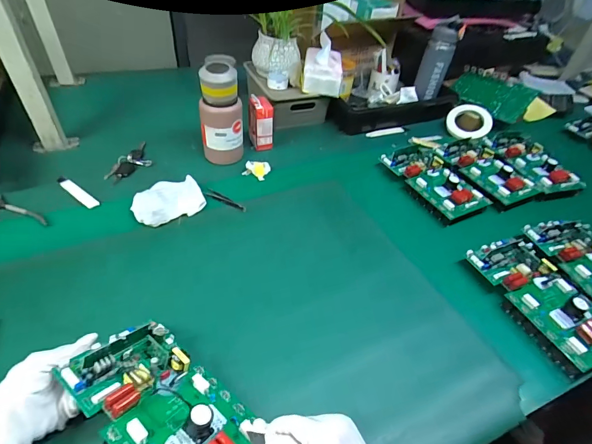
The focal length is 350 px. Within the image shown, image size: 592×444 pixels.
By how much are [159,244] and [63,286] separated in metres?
0.148

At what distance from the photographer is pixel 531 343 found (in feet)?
1.747

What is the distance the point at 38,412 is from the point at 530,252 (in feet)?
2.395

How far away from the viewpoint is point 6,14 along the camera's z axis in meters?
0.603

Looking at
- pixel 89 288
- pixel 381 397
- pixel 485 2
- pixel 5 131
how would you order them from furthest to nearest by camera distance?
pixel 485 2
pixel 5 131
pixel 89 288
pixel 381 397

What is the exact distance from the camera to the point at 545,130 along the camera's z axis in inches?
40.67

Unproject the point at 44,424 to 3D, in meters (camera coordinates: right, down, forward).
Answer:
(-0.267, 0.215, 0.374)

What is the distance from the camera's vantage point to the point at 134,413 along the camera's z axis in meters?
0.368

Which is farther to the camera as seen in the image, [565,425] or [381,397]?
[565,425]

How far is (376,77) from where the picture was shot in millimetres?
1026

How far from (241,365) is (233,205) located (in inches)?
12.04

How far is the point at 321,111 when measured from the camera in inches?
36.62

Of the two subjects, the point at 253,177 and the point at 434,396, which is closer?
the point at 434,396

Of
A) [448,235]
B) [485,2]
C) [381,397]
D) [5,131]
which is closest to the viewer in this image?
[381,397]

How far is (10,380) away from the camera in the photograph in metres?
0.366

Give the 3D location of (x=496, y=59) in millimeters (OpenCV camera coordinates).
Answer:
(673, -545, 1183)

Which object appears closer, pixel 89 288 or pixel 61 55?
pixel 89 288

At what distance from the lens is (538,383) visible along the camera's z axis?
19.27 inches

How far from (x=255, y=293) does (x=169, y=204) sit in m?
0.247

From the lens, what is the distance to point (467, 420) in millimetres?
464

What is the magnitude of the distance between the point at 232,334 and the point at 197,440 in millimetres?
180

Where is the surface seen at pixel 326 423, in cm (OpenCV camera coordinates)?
(3.2, 21.3, 37.2)

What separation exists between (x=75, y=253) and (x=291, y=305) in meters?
0.361
